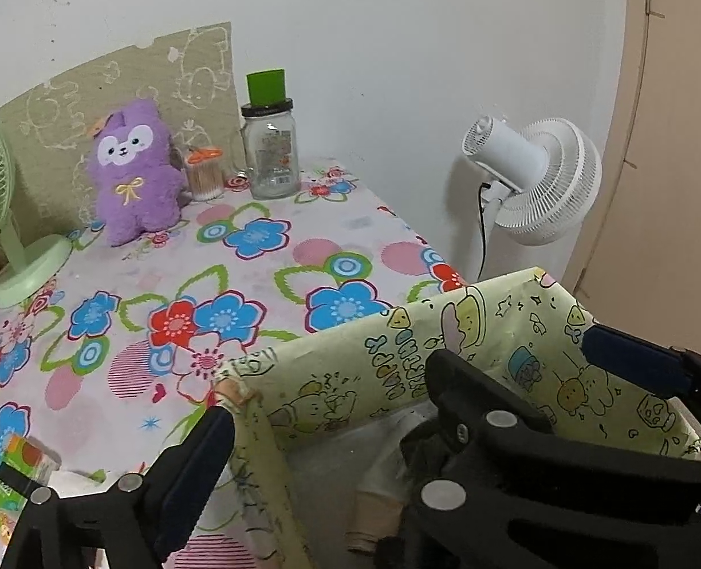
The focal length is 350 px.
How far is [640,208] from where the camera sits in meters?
0.774

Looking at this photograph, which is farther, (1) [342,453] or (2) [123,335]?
(2) [123,335]

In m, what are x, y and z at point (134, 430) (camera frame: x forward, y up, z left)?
(0.216, -0.107, 0.167)

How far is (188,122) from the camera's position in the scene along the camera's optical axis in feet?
1.644

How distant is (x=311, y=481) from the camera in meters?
0.183

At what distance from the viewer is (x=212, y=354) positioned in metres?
0.276

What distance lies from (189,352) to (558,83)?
98.7cm

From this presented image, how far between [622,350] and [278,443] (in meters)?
0.180

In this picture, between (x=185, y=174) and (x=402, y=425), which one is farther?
(x=185, y=174)

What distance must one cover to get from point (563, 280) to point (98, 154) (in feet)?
4.681

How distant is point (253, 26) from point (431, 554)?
2.093ft

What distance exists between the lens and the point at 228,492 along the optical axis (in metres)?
0.187

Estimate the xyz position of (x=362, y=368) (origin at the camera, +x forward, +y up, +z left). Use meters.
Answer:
(0.171, -0.041, -0.006)

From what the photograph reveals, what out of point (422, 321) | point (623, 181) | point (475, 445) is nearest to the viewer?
point (475, 445)

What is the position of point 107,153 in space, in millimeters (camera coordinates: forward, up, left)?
(396, 198, 349)

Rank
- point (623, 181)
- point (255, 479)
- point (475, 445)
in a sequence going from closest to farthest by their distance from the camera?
1. point (475, 445)
2. point (255, 479)
3. point (623, 181)

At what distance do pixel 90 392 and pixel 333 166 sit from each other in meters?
0.504

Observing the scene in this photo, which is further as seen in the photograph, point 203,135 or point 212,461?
point 203,135

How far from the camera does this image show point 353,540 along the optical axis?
0.461 ft

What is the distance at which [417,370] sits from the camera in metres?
0.194

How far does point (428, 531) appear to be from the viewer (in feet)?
0.156

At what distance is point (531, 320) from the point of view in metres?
0.203

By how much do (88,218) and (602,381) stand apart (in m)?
0.730
